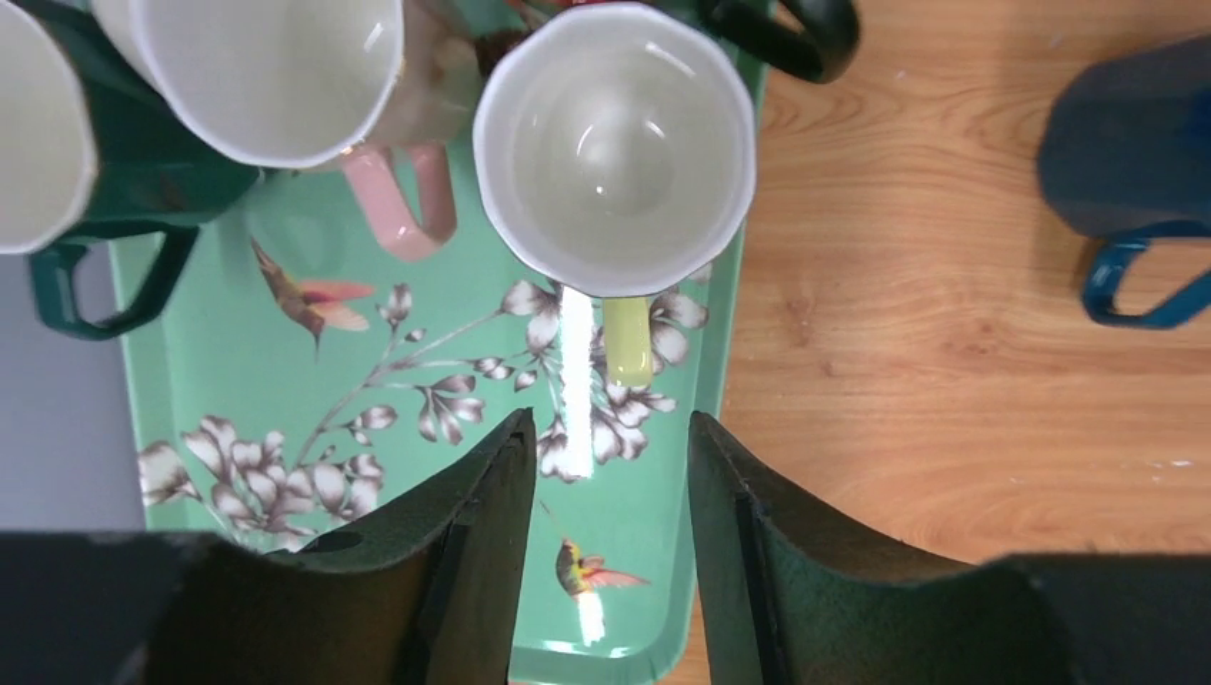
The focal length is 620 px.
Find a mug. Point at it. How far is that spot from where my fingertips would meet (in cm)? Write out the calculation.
Where the fingertips would meet: at (610, 421), depth ≈ 14.9 cm
Mug: at (581, 213), depth ≈ 21.0 cm
Ahead = object depth - fingertip depth = 21.0 - 14.9 = 6.1 cm
Right of the fingertips ≈ -1.0 cm
Down from the fingertips ≈ -6.3 cm
Straight-line distance = √(ahead² + right² + down²) = √(6.1² + (-1.0)² + (-6.3)²) = 8.8 cm
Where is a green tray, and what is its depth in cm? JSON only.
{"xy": [229, 377], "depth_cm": 33.1}
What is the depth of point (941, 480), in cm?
32.1
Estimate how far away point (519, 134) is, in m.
0.192
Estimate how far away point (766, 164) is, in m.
0.287
